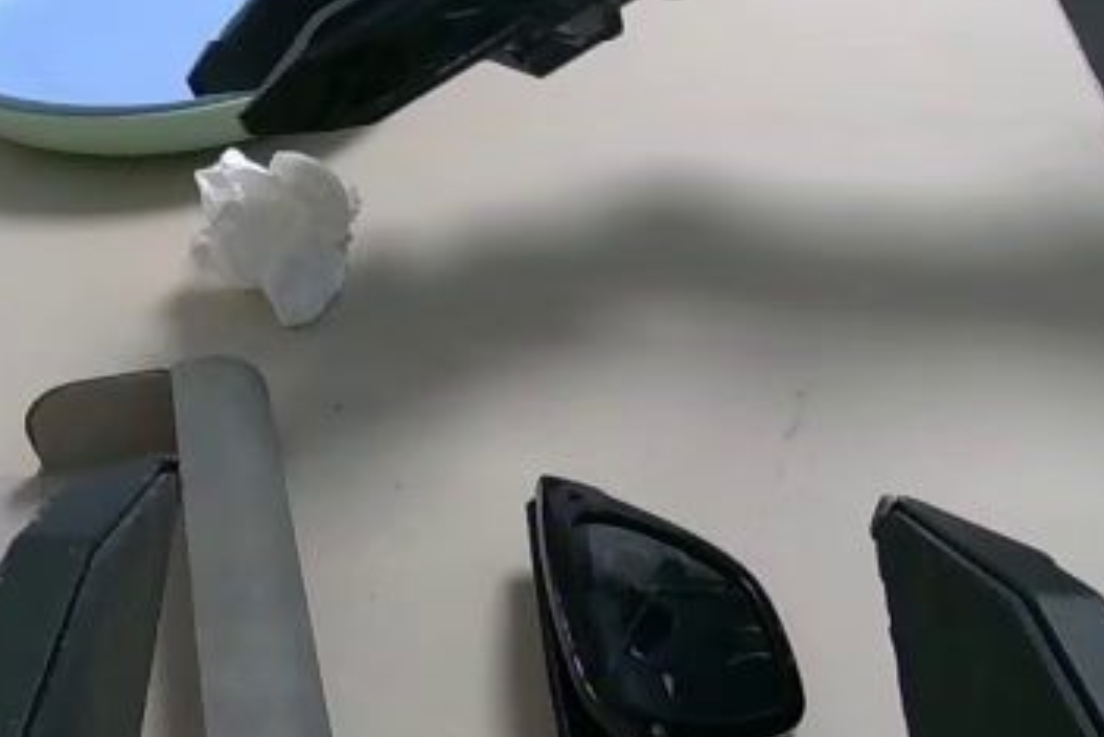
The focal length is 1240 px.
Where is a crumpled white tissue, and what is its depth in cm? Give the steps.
Pixel: (280, 227)
Endpoints: (196, 239), (352, 239)
Apparent size = 352 - 196 = 156 px
Physical size ~ 4.4 cm
Distance from the camera = focal length * physical size / apparent size = 1240 * 4.4 / 156 = 35.0 cm
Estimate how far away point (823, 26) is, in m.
0.458
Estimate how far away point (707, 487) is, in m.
0.290
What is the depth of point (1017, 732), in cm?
9.5
